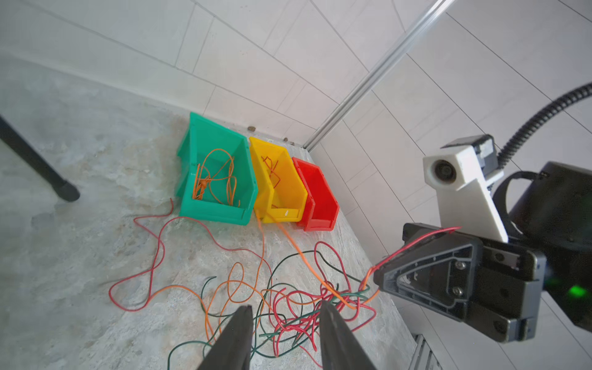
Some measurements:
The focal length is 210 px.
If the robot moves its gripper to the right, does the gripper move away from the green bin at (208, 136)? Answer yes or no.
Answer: yes
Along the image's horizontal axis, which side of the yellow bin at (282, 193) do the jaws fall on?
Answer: right
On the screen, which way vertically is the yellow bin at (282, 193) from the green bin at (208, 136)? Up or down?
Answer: down
